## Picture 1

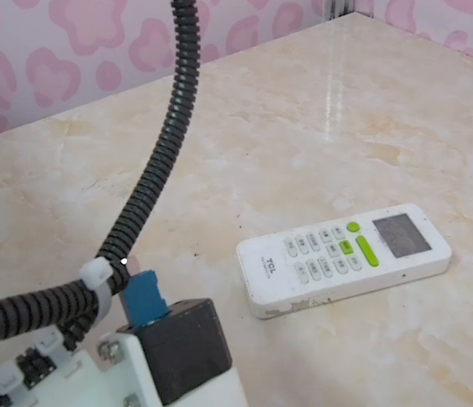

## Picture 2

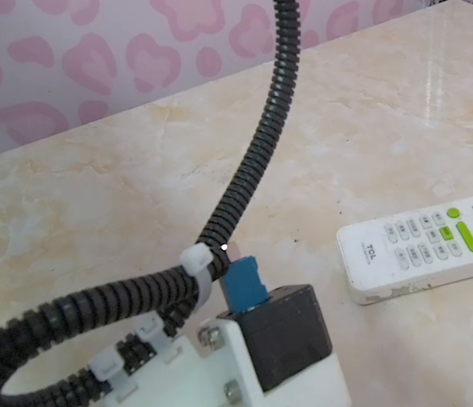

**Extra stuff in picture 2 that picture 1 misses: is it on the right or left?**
left

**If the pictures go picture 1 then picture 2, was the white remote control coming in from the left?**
yes

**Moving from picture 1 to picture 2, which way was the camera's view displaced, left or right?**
left

